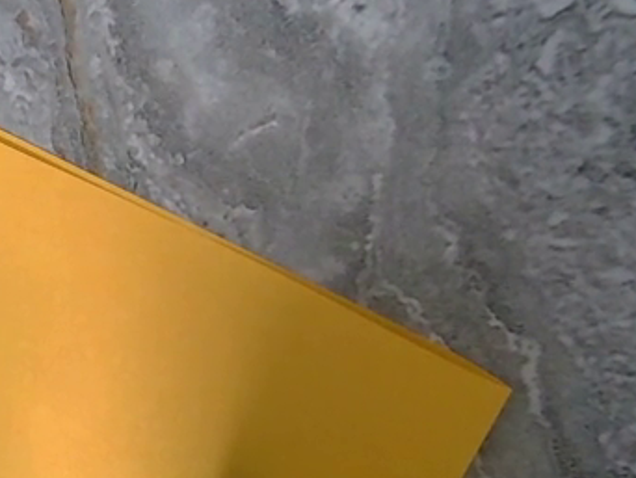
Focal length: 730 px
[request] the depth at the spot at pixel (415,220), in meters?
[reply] about 0.079 meters
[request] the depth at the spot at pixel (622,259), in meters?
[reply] about 0.074 meters
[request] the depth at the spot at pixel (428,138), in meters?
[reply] about 0.077 meters
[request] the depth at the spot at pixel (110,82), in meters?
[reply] about 0.085 meters
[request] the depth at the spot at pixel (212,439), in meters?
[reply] about 0.090 meters
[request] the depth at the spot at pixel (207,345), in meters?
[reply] about 0.088 meters
